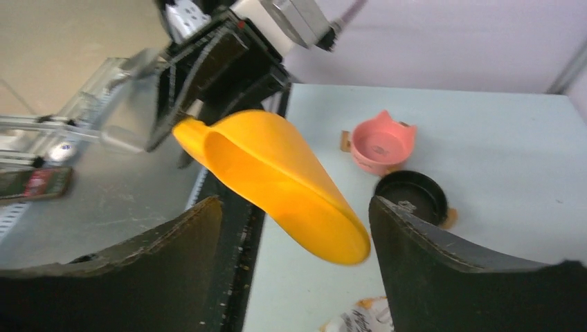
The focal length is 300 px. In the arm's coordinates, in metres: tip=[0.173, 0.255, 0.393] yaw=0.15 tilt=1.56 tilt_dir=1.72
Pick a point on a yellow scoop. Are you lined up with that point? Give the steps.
Yellow scoop: pixel (251, 149)
Spot straight below the gripper: (294, 201)
Error right in the picture ≈ -0.019 m
Error up in the picture ≈ 0.008 m
Picture right, in the arm's axes = (cos(yaw), sin(yaw)) = (cos(0.15), sin(0.15)) = (0.989, 0.149)
Picture up, in the arm's axes = (-sin(yaw), cos(yaw)) = (-0.149, 0.989)
Move = error right · picture right + error up · picture up = -0.019 · (0.989, 0.149) + 0.008 · (-0.149, 0.989) = (-0.020, 0.005) m
Target = tip + move = (0.173, 0.255) + (-0.020, 0.005) = (0.153, 0.260) m
Distance to move = √((-0.020)² + 0.005²) = 0.021 m
Lined up (within 0.02 m)? 0.021 ≥ 0.02, so no
